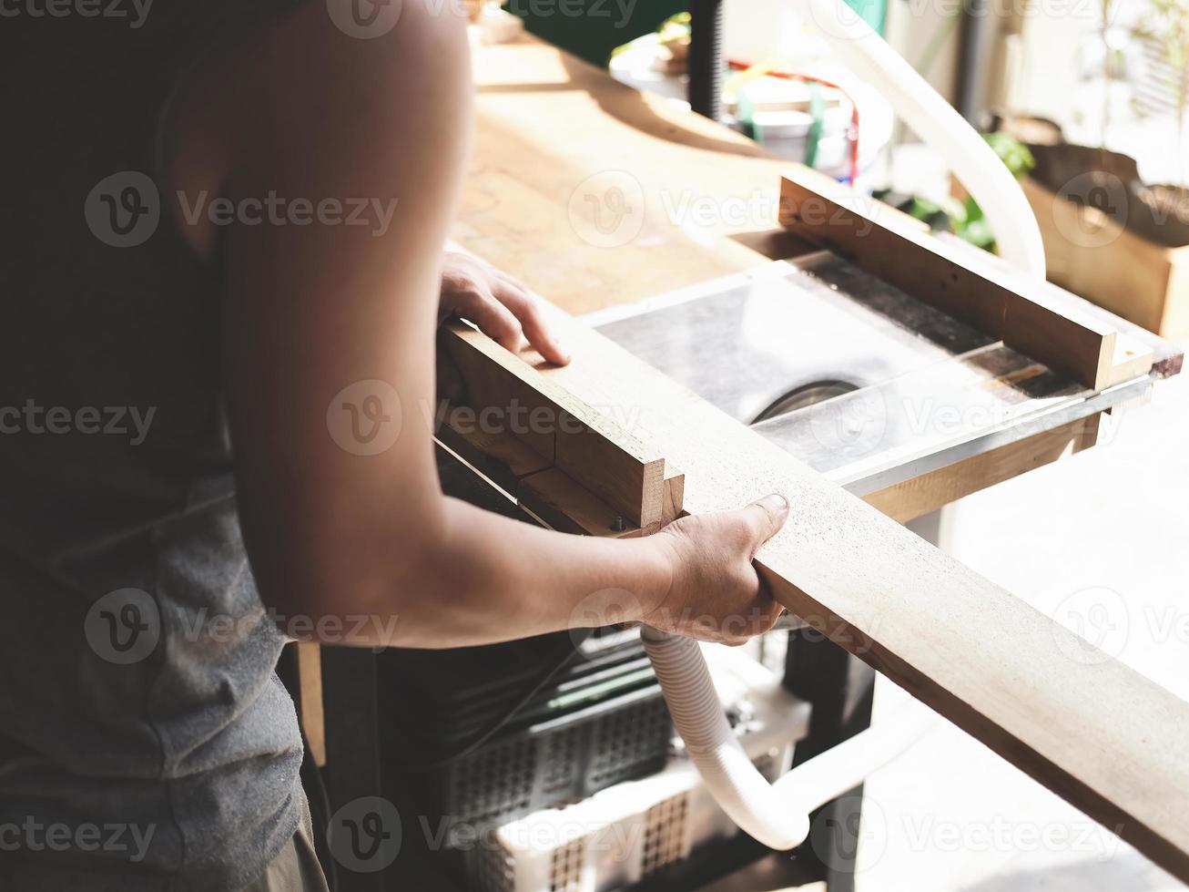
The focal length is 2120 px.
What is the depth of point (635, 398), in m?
1.928
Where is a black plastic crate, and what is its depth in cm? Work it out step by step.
Pixel: (557, 761)
Edges: (436, 804), (669, 721)
Size in the image = √((669 − 436)² + (804 − 721)²) = 247 px
Actual size ≈ 28.5 cm
Depth = focal length × actual size / size in the image = 2120 × 28.5 / 247 = 244.6 cm
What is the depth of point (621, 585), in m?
1.572
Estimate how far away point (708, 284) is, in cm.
220.4
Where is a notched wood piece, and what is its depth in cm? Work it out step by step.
Pixel: (561, 427)
Edges: (446, 333), (663, 510)
Size in the image = √((663 − 446)² + (510 − 333)²) = 280 px
Actual size ≈ 24.1 cm
Depth = focal length × actual size / size in the image = 2120 × 24.1 / 280 = 182.5 cm
